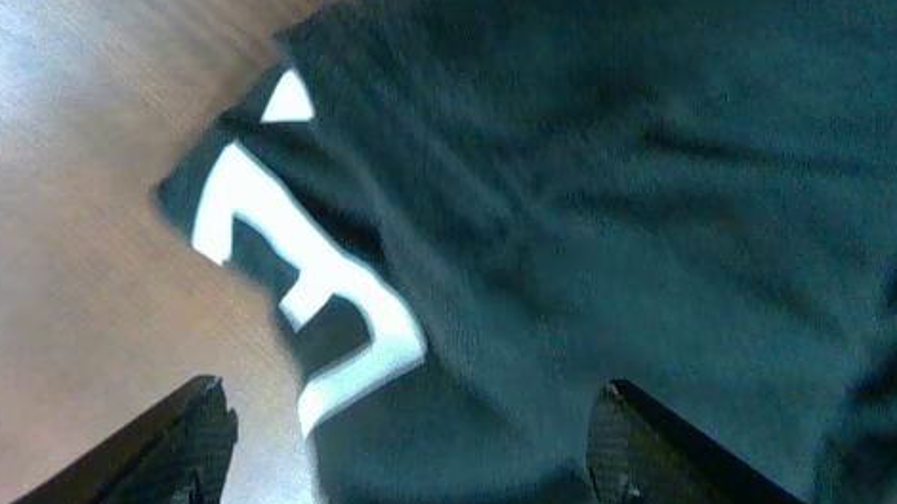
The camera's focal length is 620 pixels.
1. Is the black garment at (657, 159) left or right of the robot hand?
Right.
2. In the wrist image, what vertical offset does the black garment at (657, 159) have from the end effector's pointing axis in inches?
0.2 inches up.
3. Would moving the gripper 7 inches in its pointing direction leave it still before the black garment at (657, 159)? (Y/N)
N.
